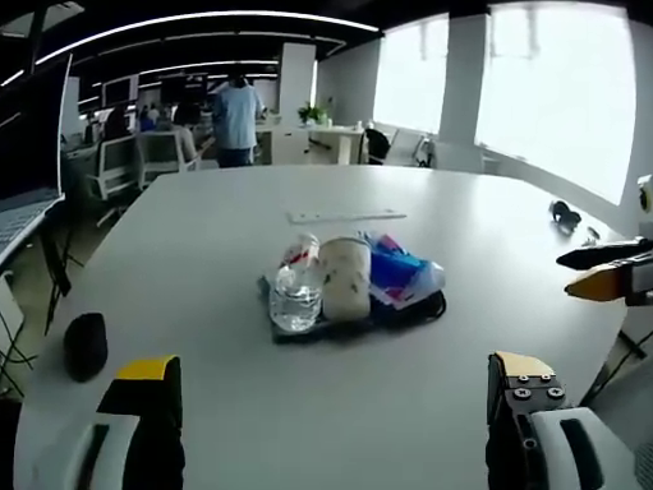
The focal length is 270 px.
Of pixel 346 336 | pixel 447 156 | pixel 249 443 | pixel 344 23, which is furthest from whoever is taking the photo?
pixel 344 23

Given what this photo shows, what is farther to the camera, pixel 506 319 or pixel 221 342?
pixel 506 319

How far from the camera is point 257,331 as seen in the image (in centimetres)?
30.0

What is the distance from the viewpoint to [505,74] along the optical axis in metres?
1.887

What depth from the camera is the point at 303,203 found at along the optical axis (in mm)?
692

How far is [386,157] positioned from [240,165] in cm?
148.2

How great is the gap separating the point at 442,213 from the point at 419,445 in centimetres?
65.0

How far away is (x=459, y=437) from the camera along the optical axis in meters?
0.183

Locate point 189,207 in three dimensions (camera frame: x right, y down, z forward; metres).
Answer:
(-0.353, -0.097, 0.630)

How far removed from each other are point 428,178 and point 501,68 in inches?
86.62

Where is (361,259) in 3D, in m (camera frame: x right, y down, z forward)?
(0.039, 0.017, 0.306)

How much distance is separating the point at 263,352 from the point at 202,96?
3.442m

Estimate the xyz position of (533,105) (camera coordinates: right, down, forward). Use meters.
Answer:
(1.934, -1.305, 1.707)

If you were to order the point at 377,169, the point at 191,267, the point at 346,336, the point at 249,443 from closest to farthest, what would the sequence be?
the point at 249,443
the point at 346,336
the point at 191,267
the point at 377,169

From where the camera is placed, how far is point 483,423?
0.193 meters

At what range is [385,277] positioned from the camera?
1.097ft

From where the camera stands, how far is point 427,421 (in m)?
0.203

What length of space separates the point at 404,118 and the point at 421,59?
0.981 m

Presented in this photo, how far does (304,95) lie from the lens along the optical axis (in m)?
5.080

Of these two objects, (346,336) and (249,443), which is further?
(346,336)

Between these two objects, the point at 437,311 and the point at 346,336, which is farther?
the point at 437,311

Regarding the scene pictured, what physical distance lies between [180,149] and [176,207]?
67.37 inches

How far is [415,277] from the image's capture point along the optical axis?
0.304 metres
